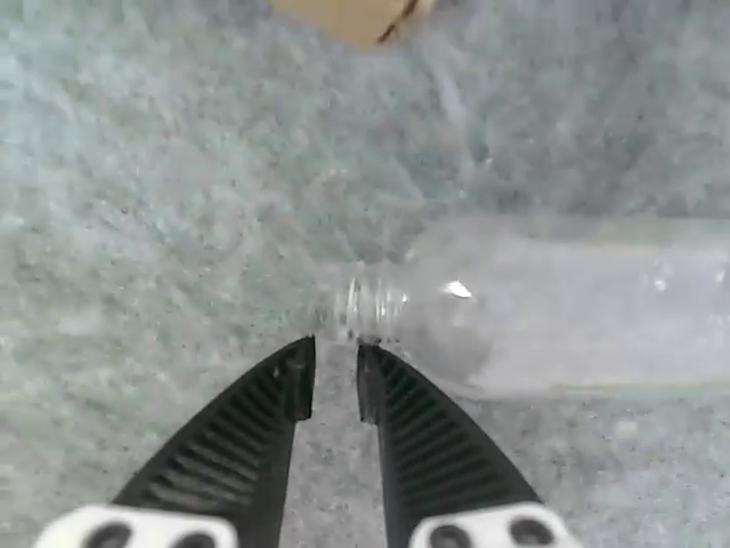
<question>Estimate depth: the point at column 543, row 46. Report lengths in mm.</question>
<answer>120 mm.</answer>
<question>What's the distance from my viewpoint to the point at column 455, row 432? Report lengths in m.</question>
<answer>0.099 m.</answer>
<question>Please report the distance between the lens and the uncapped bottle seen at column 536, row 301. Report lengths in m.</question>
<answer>0.140 m.</answer>
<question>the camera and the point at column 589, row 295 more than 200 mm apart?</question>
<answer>No.</answer>
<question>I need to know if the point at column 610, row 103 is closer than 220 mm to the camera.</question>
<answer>Yes.</answer>
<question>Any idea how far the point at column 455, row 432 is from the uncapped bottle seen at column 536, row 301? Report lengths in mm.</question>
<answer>55 mm.</answer>
